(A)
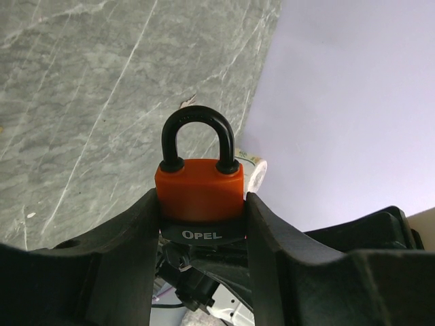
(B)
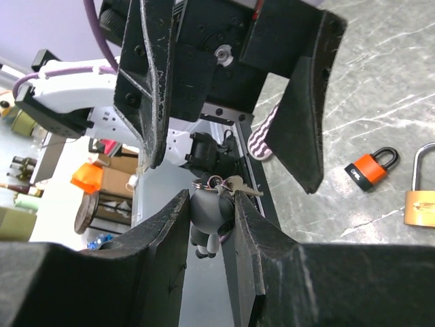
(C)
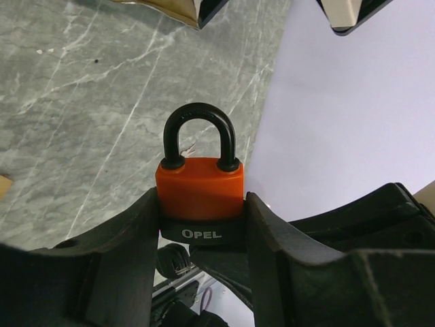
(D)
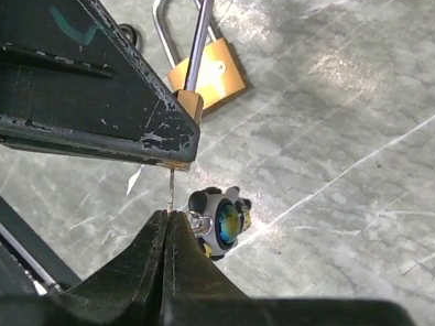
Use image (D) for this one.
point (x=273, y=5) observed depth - 33.3 centimetres
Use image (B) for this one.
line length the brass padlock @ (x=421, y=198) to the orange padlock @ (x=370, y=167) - 7.7 centimetres
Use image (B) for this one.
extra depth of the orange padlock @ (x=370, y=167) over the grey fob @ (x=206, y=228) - 26.2 centimetres
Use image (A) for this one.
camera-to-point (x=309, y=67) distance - 63.9 centimetres
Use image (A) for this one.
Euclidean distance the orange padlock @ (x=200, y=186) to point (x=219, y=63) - 41.1 centimetres
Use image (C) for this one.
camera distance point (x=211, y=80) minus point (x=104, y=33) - 18.3 centimetres
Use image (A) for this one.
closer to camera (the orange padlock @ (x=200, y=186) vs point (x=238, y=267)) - the orange padlock @ (x=200, y=186)
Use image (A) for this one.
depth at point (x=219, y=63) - 48.1 centimetres
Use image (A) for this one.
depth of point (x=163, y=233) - 13.1 centimetres
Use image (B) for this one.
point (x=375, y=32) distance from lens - 49.0 centimetres
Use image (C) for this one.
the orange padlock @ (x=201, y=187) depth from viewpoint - 12.1 centimetres
